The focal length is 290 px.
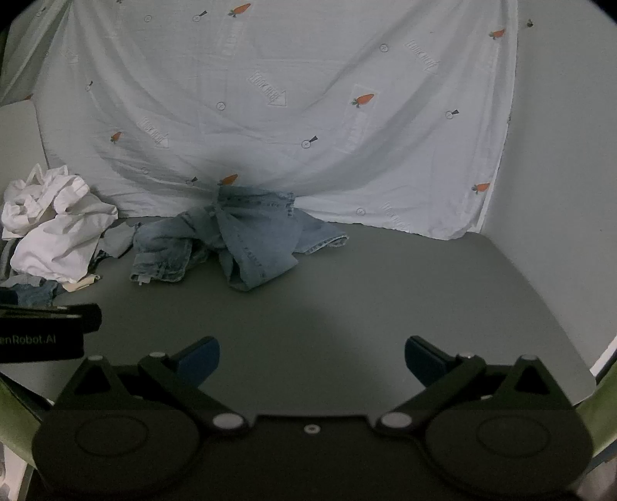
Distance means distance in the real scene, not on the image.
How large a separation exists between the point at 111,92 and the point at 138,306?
73.2 centimetres

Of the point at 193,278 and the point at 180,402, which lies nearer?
the point at 180,402

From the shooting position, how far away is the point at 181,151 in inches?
29.85

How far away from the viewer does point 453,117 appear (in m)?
0.635

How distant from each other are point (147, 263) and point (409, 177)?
72.4 centimetres

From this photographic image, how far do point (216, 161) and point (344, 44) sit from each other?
49.3 cm

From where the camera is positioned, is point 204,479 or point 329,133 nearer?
point 204,479

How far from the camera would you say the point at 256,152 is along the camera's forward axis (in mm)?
752

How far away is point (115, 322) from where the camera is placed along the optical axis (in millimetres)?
471

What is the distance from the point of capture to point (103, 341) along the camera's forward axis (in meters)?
0.428

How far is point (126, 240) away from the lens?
0.674 metres

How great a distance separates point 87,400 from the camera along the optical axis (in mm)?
50

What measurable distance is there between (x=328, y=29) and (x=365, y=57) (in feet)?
0.413

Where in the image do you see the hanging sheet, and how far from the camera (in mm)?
(309,96), 657 mm

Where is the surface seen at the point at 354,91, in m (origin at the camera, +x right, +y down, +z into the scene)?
(0.103, -0.449, 0.638)

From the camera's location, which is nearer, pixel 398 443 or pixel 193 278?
pixel 398 443

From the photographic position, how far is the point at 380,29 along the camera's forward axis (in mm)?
532

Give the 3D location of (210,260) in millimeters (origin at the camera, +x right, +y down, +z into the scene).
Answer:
(-250, -12, 658)
